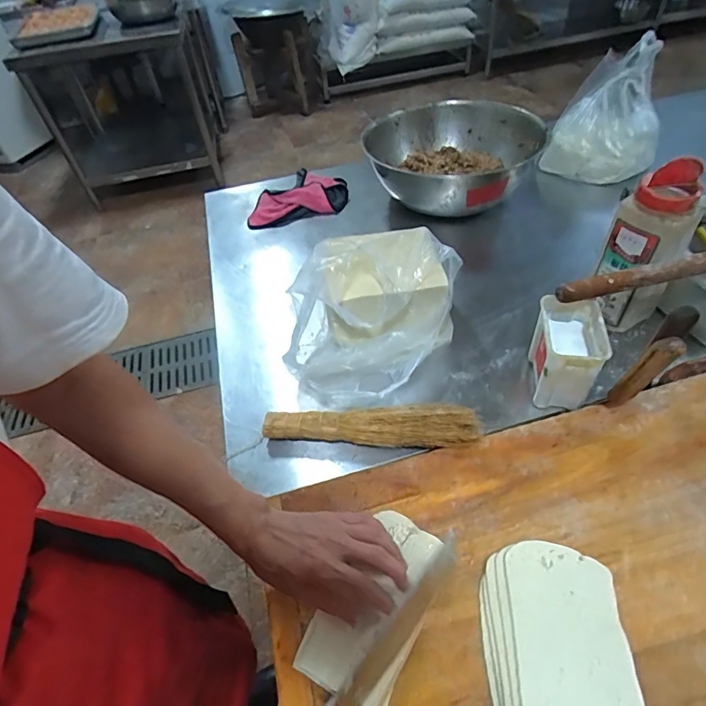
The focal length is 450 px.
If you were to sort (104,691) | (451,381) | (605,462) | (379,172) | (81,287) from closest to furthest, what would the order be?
(81,287) < (104,691) < (605,462) < (451,381) < (379,172)

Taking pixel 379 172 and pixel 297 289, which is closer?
pixel 297 289

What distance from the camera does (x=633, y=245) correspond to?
562 mm

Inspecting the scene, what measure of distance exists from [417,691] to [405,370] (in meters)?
0.334

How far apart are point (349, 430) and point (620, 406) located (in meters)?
0.328

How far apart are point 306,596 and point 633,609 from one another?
293 millimetres

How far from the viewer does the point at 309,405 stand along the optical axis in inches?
24.70

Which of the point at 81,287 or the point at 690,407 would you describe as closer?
the point at 81,287

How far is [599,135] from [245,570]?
1.369 metres

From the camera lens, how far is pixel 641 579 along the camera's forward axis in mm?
416

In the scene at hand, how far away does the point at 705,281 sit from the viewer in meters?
0.568

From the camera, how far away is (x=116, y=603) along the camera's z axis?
0.353m

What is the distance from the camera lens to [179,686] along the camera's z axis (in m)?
0.412

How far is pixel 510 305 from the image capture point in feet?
2.322

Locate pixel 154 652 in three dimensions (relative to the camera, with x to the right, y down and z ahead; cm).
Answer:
(-17.2, 25.9, 38.6)

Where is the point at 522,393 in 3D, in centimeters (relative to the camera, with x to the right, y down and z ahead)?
(22.8, 5.5, 60.0)

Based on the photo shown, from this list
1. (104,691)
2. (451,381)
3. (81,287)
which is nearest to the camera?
(81,287)

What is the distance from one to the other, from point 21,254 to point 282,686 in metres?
0.392

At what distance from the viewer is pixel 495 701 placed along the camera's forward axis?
13.96 inches

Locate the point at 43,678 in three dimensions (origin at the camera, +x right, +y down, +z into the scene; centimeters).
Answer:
(-19.4, 20.3, 27.9)

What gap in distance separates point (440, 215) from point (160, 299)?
5.744ft

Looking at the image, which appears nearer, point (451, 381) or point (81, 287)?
point (81, 287)

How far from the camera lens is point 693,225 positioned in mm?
532
